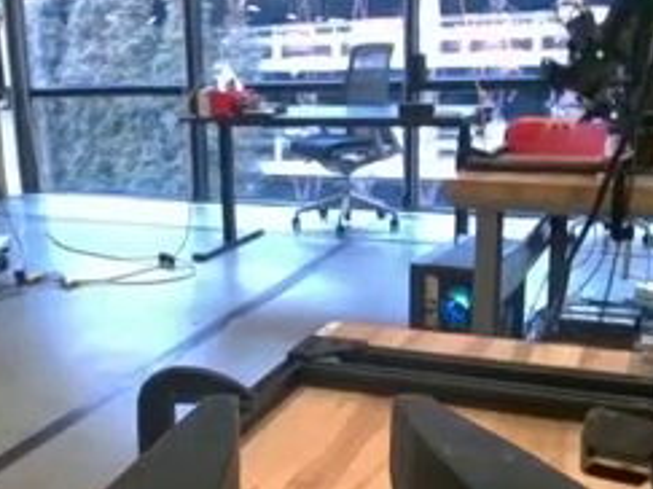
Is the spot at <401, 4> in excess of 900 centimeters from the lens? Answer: no
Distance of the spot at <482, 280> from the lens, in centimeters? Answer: roughly 206.1 centimeters
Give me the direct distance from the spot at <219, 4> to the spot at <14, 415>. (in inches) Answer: roughly 117.8 inches
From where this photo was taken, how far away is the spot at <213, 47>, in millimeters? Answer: roughly 5108 millimeters
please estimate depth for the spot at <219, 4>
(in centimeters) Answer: roughly 505.6 centimeters
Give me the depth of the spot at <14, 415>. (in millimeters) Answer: roughly 2842 millimeters
